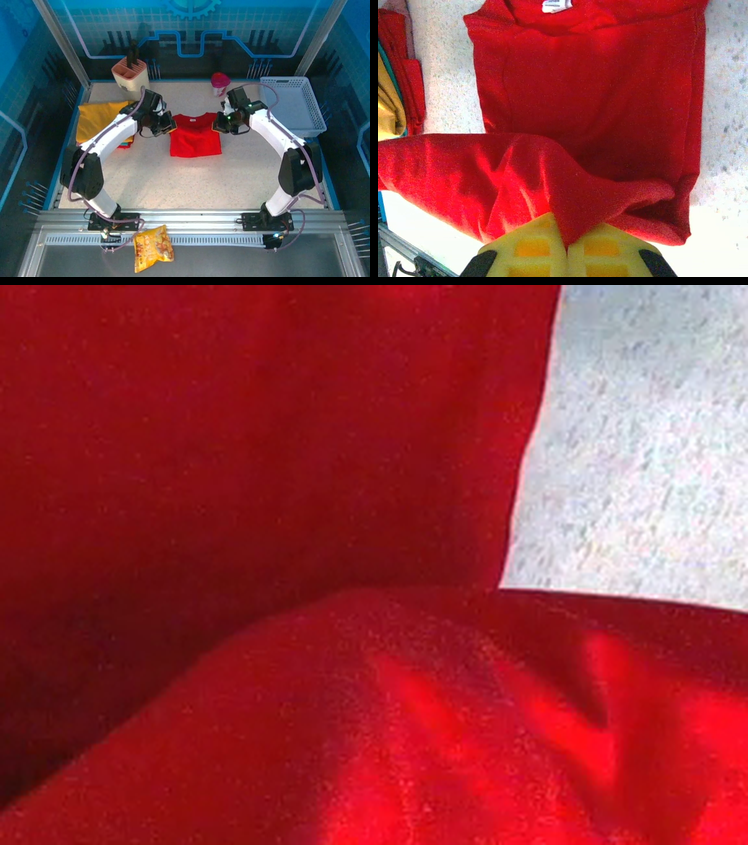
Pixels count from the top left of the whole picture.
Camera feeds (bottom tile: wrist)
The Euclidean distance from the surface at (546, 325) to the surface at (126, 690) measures eighteen centimetres.
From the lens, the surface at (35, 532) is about twenty-one centimetres away.
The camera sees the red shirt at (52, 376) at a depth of twenty-one centimetres.
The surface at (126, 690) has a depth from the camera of twenty-three centimetres.
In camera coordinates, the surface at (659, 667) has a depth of nineteen centimetres.
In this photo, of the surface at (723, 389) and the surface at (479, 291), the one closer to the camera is the surface at (479, 291).
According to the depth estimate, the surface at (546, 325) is thirty-two centimetres from the camera.
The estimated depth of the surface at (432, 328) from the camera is twenty-nine centimetres.
